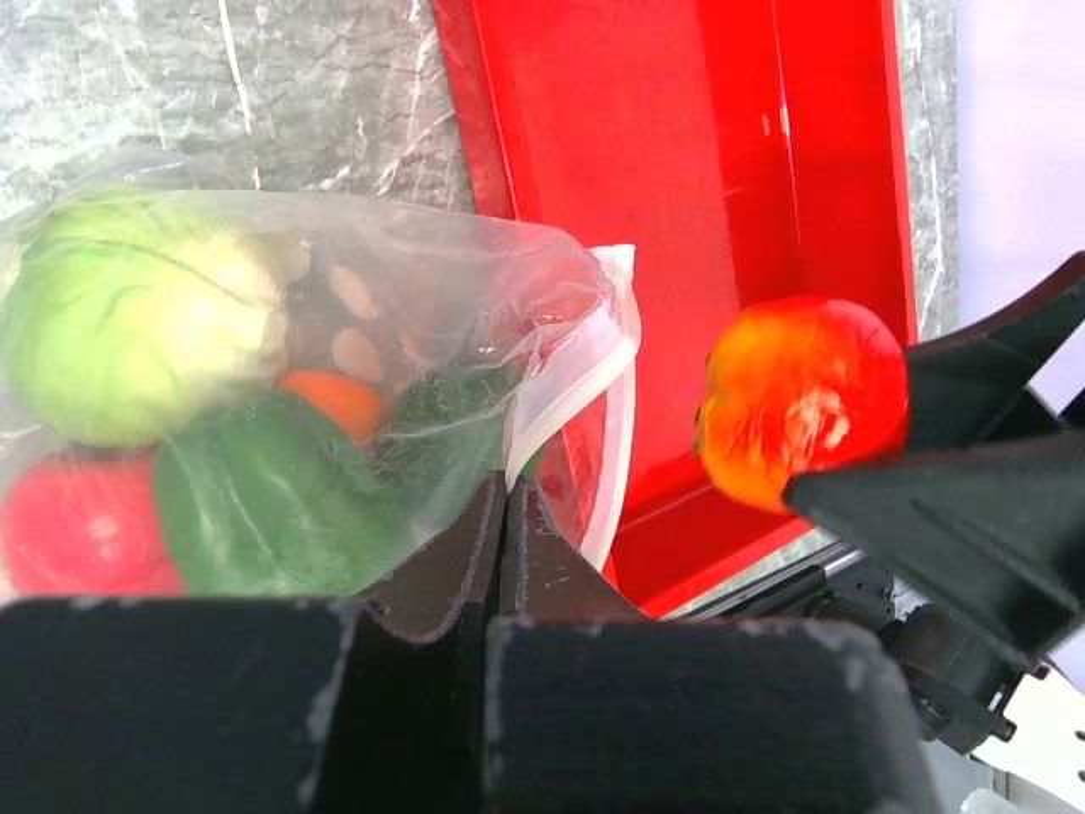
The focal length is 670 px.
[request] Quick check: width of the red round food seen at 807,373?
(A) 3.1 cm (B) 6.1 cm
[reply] (B) 6.1 cm
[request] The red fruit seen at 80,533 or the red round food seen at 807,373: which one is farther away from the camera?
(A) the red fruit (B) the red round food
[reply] (A) the red fruit
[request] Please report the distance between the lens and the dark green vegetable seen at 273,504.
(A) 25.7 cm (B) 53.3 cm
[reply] (A) 25.7 cm
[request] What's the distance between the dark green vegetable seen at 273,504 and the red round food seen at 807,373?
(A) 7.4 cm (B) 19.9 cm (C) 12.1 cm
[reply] (B) 19.9 cm
